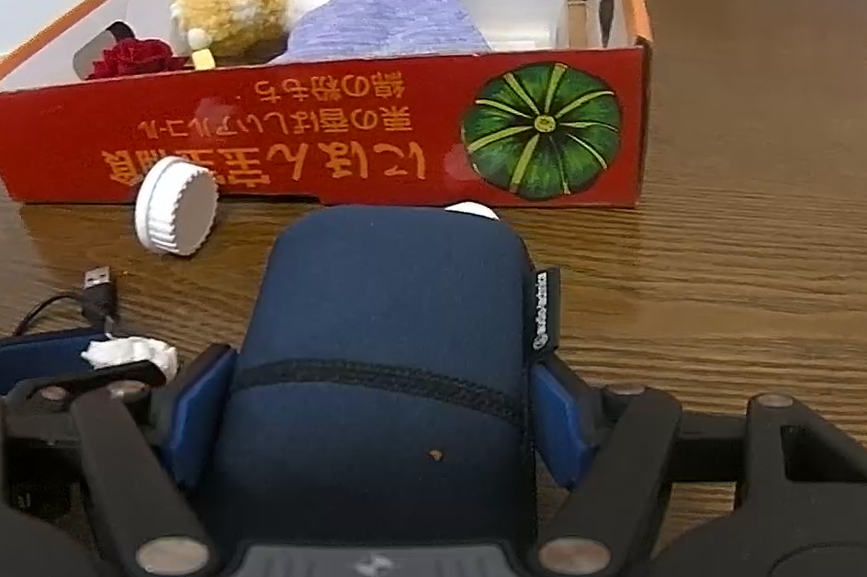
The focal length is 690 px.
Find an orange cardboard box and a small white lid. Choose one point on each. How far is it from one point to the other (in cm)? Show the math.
Orange cardboard box: pixel (541, 126), depth ≈ 24.4 cm
Small white lid: pixel (179, 192), depth ≈ 26.6 cm
Gap across the image ≈ 14.1 cm
Depth gap = 26.6 − 24.4 = 2.2 cm
Total distance = √(gap across the image² + depth gap²) = √(14.1² + 2.2²) = 14.3 cm
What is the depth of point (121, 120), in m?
0.291
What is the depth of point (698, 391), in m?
0.187
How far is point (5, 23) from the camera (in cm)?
113.1
